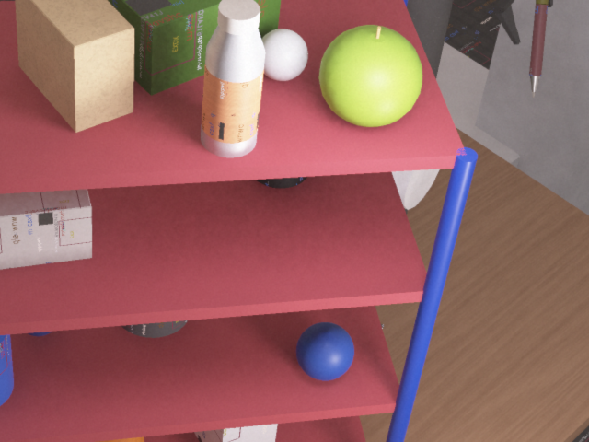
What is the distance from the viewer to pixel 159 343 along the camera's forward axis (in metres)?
1.320

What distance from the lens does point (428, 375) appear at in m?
1.555

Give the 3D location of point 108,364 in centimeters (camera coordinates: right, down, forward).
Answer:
(-18.0, 13.9, 129.6)

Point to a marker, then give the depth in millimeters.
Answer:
(537,43), 1807 millimeters

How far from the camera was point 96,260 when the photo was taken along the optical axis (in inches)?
46.09

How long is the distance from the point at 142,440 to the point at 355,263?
330 millimetres

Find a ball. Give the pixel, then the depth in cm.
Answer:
(325, 351), 126.8 cm

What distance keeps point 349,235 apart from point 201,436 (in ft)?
1.090

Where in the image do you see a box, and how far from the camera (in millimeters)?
[78,57], 994 millimeters

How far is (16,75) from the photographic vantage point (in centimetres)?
108.5

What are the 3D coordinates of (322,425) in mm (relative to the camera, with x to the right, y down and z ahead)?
(31, 226, 1469)

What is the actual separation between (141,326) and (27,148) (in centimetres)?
32.7

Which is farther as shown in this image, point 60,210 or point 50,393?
point 50,393

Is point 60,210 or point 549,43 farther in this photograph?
point 549,43

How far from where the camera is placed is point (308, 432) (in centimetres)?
146.1

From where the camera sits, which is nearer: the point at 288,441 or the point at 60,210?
the point at 60,210

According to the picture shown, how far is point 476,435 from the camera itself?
149.9cm

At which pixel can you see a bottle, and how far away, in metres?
(233, 81), 0.987 metres

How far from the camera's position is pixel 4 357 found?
3.956 ft

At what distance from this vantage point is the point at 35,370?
4.207ft

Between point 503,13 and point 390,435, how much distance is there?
2.137 ft
